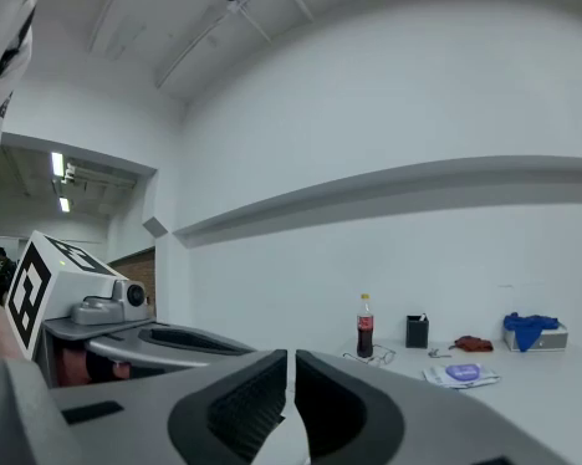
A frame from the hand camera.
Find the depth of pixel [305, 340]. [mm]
About 929 mm from the camera.
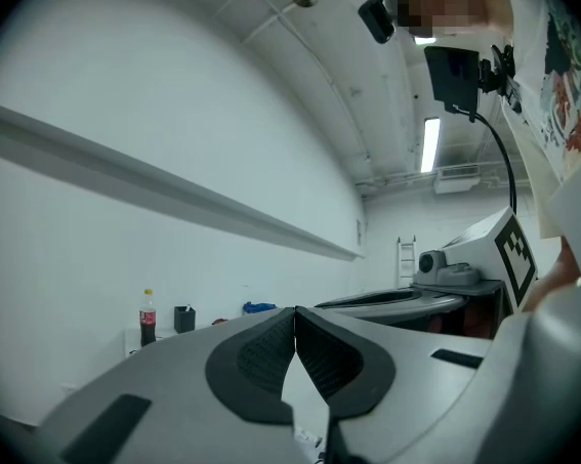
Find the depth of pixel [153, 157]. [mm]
About 478 mm from the camera.
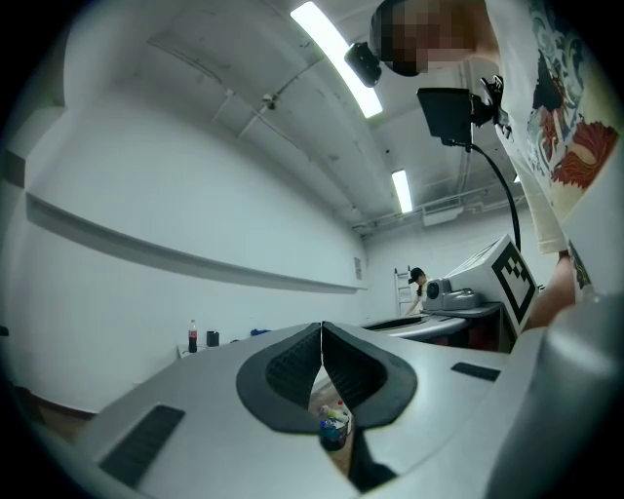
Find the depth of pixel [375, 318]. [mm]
About 3335 mm from the camera.
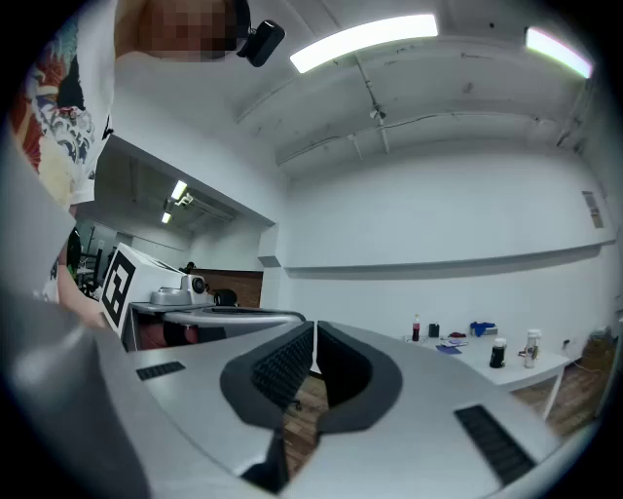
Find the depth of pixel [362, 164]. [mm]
About 1834 mm from the camera.
